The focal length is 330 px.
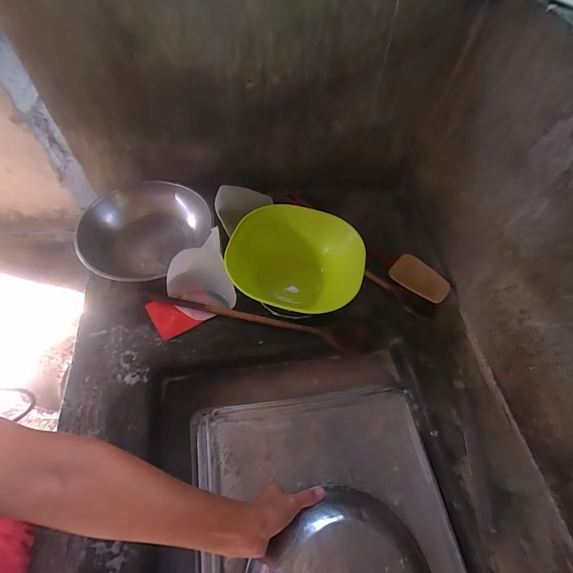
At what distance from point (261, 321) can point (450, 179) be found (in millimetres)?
461

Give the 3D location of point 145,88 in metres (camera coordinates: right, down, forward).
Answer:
(-0.236, -0.331, 0.556)

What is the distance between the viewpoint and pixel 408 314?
610 mm

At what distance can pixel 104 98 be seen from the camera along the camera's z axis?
550mm

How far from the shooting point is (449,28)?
53.3cm

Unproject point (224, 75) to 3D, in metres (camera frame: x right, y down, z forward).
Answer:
(-0.100, -0.341, 0.535)

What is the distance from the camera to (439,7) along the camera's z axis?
1.673ft

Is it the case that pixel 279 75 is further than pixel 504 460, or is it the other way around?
pixel 279 75

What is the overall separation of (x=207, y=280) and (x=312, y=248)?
0.21 m

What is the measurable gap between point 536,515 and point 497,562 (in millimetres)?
92

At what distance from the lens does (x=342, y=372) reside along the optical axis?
598 mm

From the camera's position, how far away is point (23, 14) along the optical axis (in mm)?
460

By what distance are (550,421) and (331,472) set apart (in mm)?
323

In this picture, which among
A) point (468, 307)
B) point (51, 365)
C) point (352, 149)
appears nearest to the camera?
point (468, 307)

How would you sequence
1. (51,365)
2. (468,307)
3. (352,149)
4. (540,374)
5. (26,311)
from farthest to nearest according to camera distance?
(26,311) → (51,365) → (352,149) → (468,307) → (540,374)

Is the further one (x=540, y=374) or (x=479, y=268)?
(x=479, y=268)

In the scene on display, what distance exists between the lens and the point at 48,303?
61.24 inches

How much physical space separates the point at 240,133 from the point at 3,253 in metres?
1.65

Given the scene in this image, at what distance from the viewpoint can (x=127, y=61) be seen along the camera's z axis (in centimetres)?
51.4

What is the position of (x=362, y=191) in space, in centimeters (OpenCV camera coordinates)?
(17.9, -22.3, 76.9)

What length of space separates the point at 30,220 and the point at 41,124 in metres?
0.51

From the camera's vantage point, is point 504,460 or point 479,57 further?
point 479,57

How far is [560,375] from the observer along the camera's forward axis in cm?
43.8
